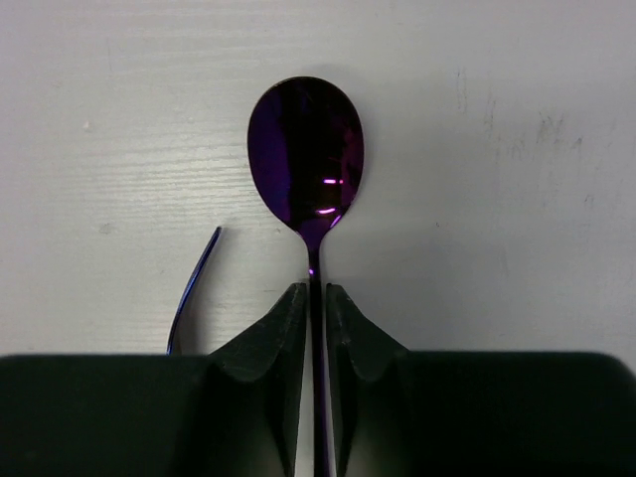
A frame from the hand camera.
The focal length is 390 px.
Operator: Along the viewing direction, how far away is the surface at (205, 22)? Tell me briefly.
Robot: The z-distance from the camera to the surface at (205, 22) is 14 centimeters.
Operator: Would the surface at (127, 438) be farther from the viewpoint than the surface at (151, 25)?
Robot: no
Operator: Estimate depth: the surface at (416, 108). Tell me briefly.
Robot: The surface at (416, 108) lies at roughly 14 centimeters from the camera.
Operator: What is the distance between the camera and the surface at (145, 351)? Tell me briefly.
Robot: The surface at (145, 351) appears at a camera distance of 16 centimeters.
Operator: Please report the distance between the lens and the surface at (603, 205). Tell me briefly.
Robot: Seen from the camera, the surface at (603, 205) lies at a depth of 14 centimeters.
